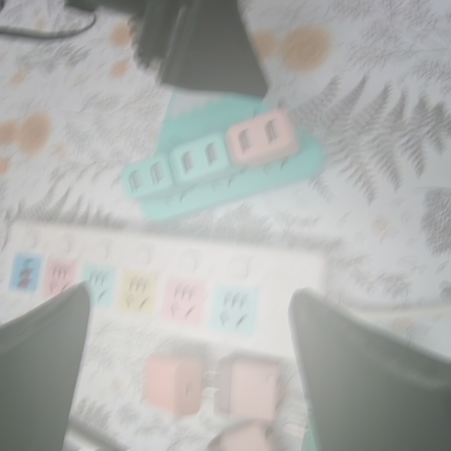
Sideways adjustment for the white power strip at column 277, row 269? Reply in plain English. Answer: Probably 6.1 cm right.
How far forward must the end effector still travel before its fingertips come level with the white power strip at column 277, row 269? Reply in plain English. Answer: 9.7 cm more.
